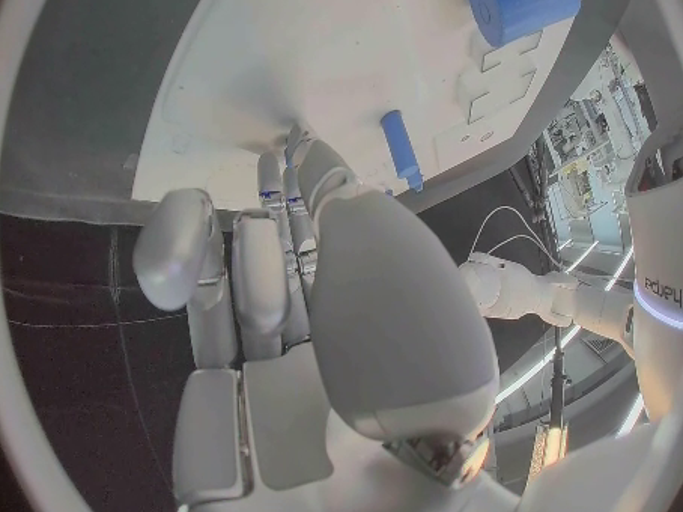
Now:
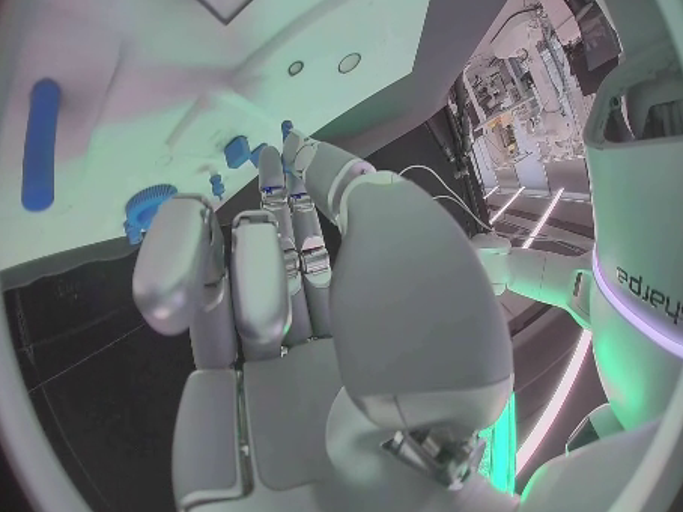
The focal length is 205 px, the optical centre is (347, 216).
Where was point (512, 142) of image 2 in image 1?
[587, 190]
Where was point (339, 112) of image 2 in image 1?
[464, 160]
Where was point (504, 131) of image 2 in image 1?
[580, 179]
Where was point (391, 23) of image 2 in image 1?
[511, 114]
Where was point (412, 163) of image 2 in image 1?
[502, 204]
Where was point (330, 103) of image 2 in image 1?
[464, 154]
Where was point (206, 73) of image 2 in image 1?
[430, 131]
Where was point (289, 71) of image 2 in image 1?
[459, 137]
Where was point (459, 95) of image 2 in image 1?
[539, 144]
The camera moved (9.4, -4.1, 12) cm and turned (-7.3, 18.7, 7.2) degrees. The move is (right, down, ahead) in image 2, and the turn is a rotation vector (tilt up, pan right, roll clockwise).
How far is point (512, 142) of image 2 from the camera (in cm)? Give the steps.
Same point in image 1: (587, 190)
Lens distortion: too large to triangulate
Estimated depth: about 274.0 cm
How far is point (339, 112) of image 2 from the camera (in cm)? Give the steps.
Same point in image 1: (464, 160)
Lens distortion: too large to triangulate
Estimated depth: about 24.9 cm
